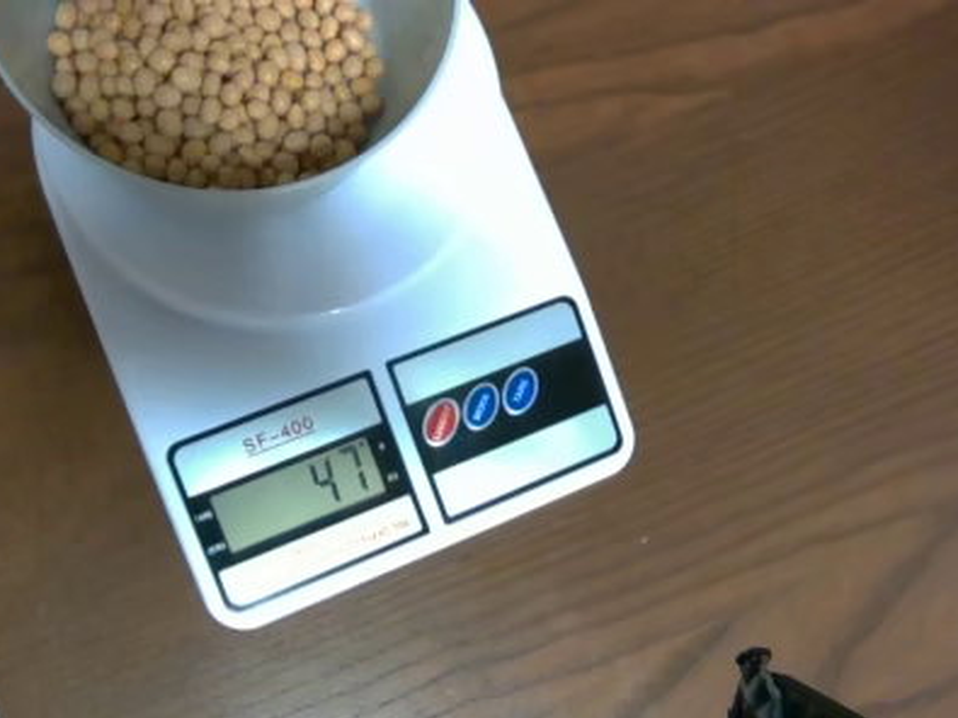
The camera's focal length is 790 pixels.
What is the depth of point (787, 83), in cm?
30.8
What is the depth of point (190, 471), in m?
0.239
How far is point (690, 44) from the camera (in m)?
0.304
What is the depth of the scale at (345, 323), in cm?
25.7
